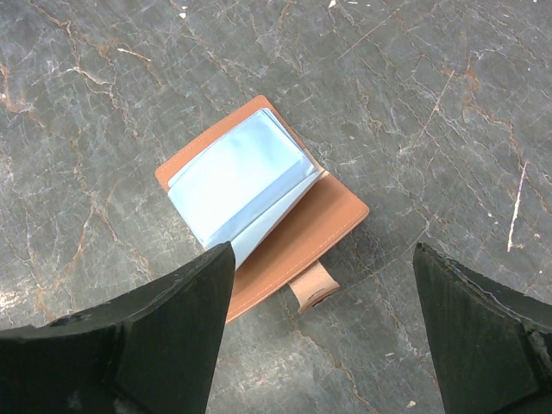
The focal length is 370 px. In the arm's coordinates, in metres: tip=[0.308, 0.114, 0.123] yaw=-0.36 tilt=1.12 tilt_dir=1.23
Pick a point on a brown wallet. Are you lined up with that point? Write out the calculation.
Brown wallet: at (329, 210)
Where the gripper would land if lowered vertically: (330, 270)
Offset right in the picture ≈ 0.001 m
Offset up in the picture ≈ 0.031 m
Picture right, in the arm's axes = (cos(yaw), sin(yaw)) = (cos(-0.36), sin(-0.36)) = (0.936, -0.352)
Picture up, in the arm's axes = (-sin(yaw), cos(yaw)) = (0.352, 0.936)
Move = offset right * picture right + offset up * picture up = 0.001 * (0.936, -0.352) + 0.031 * (0.352, 0.936) = (0.012, 0.029) m
Target = tip + move = (0.308, 0.114) + (0.012, 0.029) = (0.320, 0.143) m
Distance to move = sqrt(0.012^2 + 0.029^2) = 0.031 m
Lined up (within 0.02 m)? 0.031 >= 0.02, so no
